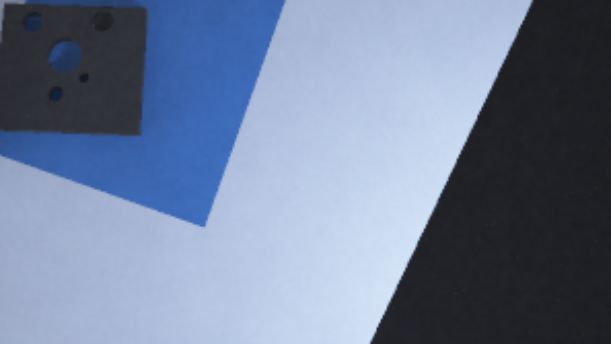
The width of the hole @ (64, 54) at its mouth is 4 cm.
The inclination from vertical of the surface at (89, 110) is 90°.
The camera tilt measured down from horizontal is 83°.
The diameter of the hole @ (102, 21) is 2 cm.
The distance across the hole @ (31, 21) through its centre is 2 cm.
